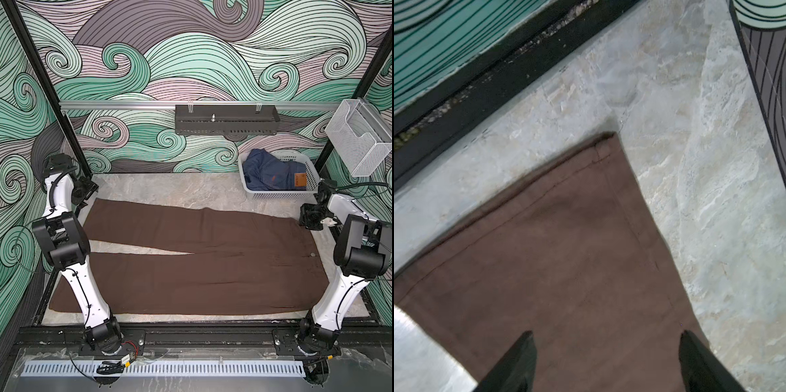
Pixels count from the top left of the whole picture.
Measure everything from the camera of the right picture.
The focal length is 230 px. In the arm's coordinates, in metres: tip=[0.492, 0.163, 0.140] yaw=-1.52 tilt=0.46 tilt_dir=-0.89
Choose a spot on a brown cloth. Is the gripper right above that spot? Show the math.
Brown cloth: pixel (569, 247)
Where the gripper would land: (553, 240)
Offset right in the picture ≈ 0.015 m
Offset up in the picture ≈ -0.009 m
Picture right, in the arm's axes = (cos(yaw), sin(yaw)) = (cos(-1.52), sin(-1.52)) = (0.051, -0.999)
Picture up, in the arm's axes = (-sin(yaw), cos(yaw)) = (0.999, 0.051)
Move = offset right · picture right + offset up · picture up = 0.015 · (0.051, -0.999) + (-0.009) · (0.999, 0.051) = (-0.008, -0.015) m
Goal = tip + move = (0.492, 0.163) + (-0.008, -0.015) = (0.484, 0.148) m
Distance to move = √((-0.008)² + (-0.015)²) = 0.017 m
Lined up (within 0.02 m)? 0.017 < 0.02, so yes
